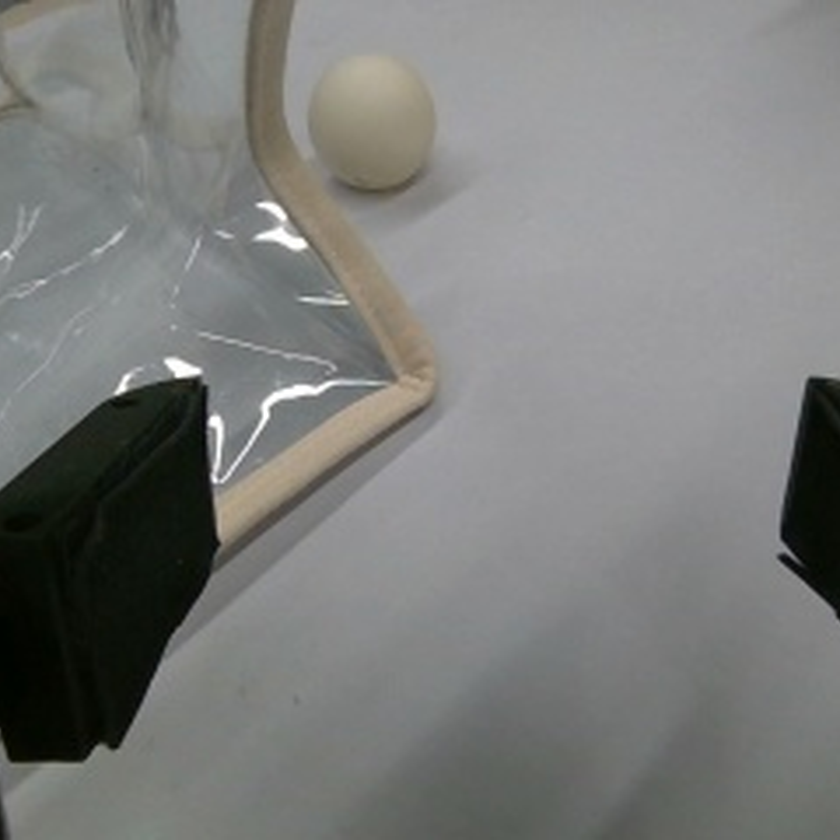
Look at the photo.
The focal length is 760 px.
What's the actual width across the cream ping-pong ball?
1.5 in

